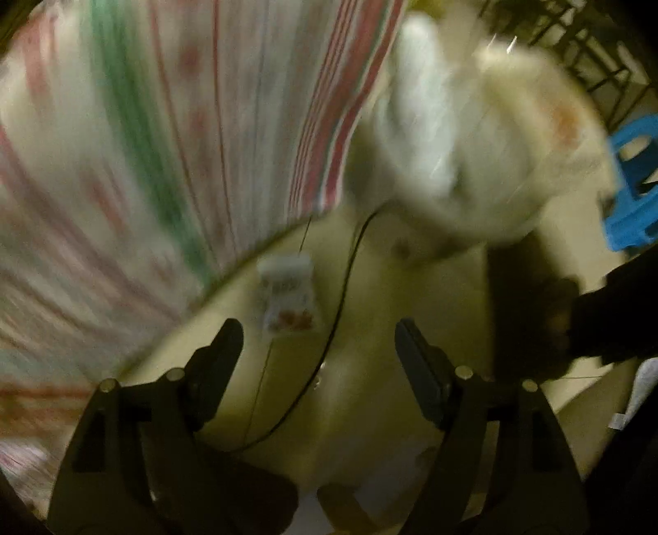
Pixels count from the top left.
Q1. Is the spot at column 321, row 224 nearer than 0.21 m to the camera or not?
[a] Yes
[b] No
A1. b

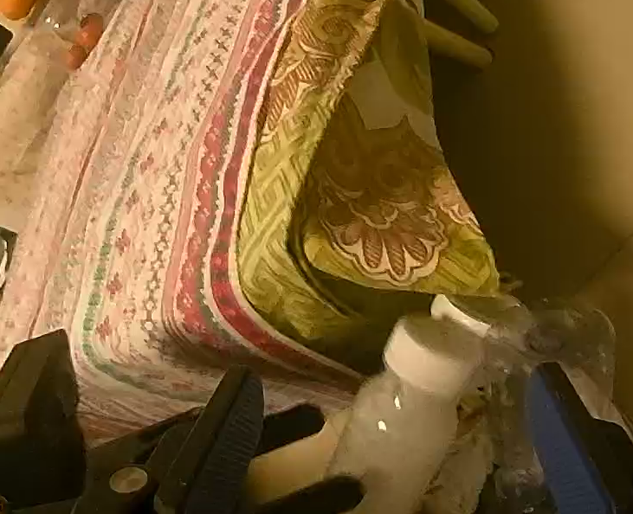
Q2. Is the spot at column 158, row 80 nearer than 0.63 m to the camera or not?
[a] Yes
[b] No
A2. a

